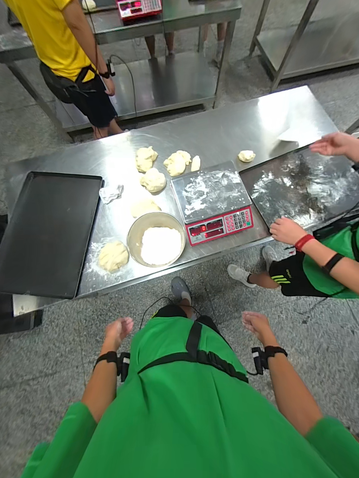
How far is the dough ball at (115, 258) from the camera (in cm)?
73.8
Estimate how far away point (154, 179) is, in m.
0.794
